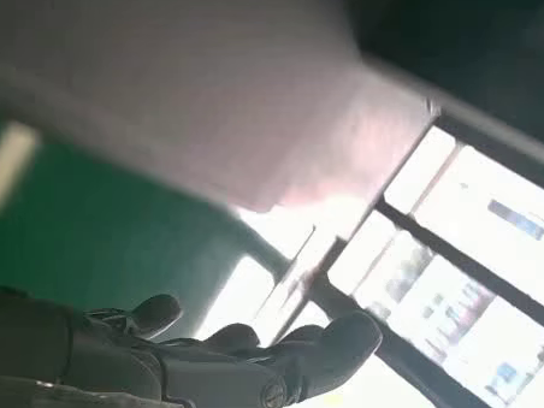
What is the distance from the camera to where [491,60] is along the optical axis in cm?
30.2

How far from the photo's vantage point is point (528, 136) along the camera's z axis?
0.975 feet

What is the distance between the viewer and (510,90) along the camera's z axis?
0.981 ft

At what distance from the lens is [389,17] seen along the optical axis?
32.0cm

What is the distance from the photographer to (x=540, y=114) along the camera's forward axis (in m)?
0.295

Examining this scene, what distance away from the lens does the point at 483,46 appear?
30.3cm
